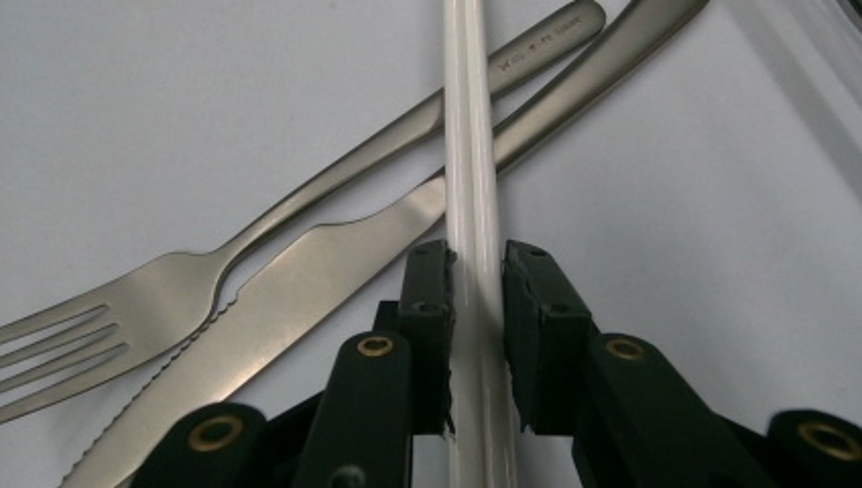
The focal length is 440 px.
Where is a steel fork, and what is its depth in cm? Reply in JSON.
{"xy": [297, 200], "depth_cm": 11.6}
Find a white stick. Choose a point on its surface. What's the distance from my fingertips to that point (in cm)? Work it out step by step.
Where the fingertips would meet: at (465, 269), depth ≈ 11.2 cm
White stick: at (472, 153), depth ≈ 10.4 cm
Ahead = object depth - fingertip depth = 10.4 - 11.2 = -0.8 cm
Right of the fingertips ≈ 0.1 cm
Down from the fingertips ≈ -2.8 cm
Total distance = √(ahead² + right² + down²) = √((-0.8)² + 0.1² + (-2.8)²) = 2.9 cm
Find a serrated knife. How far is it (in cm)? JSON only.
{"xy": [336, 253], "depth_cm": 11.3}
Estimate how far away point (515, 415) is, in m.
0.087
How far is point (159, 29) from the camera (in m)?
0.133
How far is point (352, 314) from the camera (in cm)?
11.0
